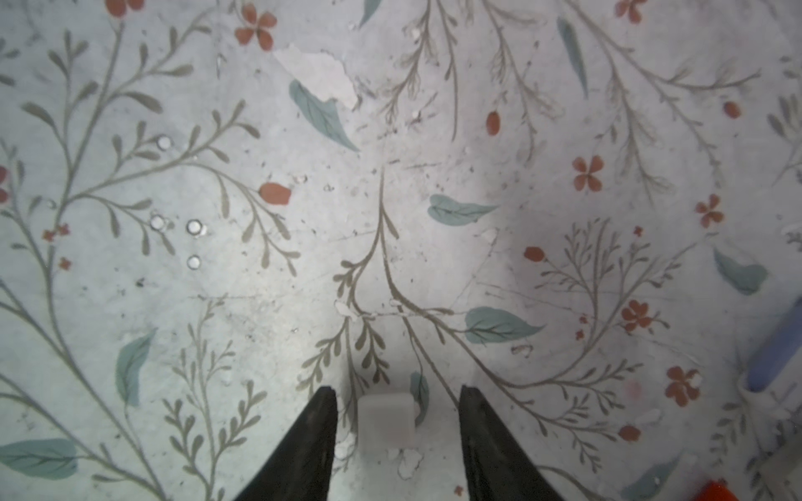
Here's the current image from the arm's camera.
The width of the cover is 1 in.
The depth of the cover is 4 in.
